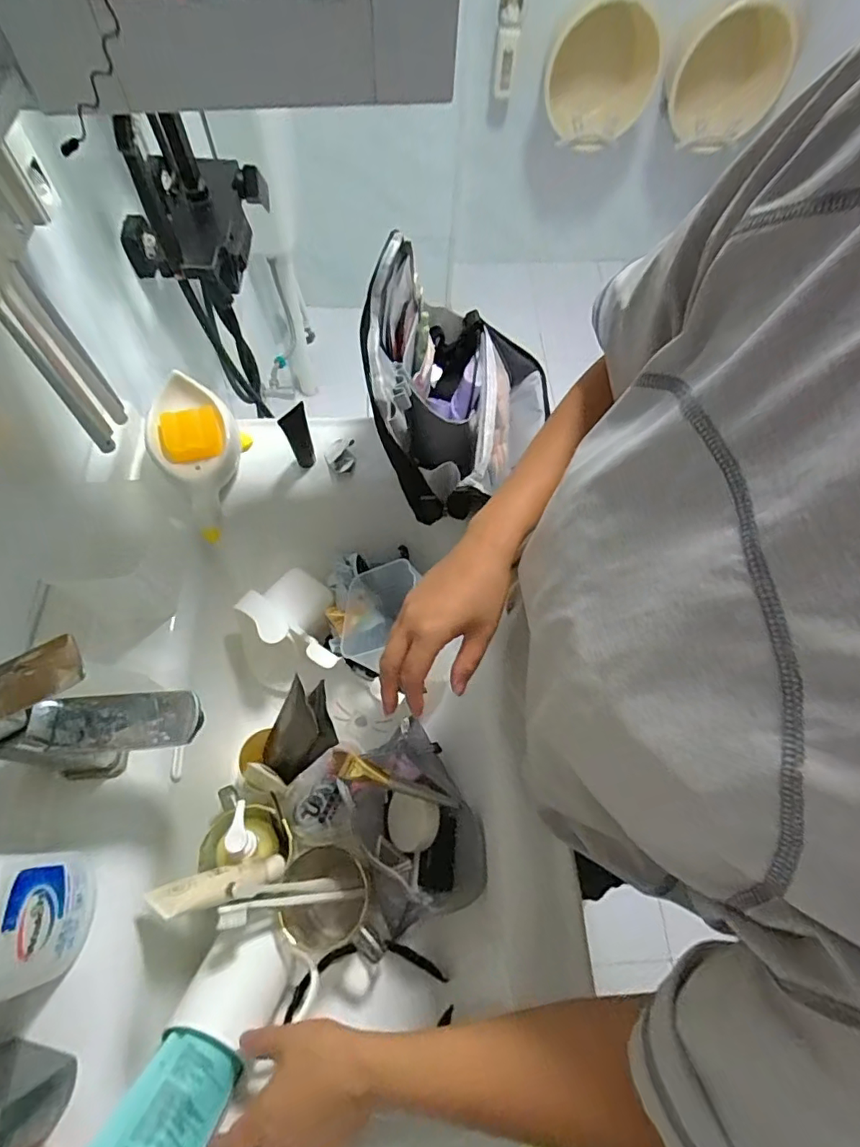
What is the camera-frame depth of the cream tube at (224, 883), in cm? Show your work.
Edges: (146, 904), (285, 867)
Physical size parallel to the image plane ≈ 12.5 cm
Size in the image = √((285 - 146)² + (904 - 867)²) = 144 px
Focal length ≈ 520 px
Depth = focal length × physical size / size in the image = 520 × 12.5 / 144 = 45.1 cm
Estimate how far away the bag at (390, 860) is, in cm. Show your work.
Edges: (397, 729), (466, 908)
Physical size parallel to the image plane ≈ 19.8 cm
Size in the image = √((466 - 397)² + (908 - 729)²) = 192 px
Depth = focal length × physical size / size in the image = 520 × 19.8 / 192 = 53.6 cm
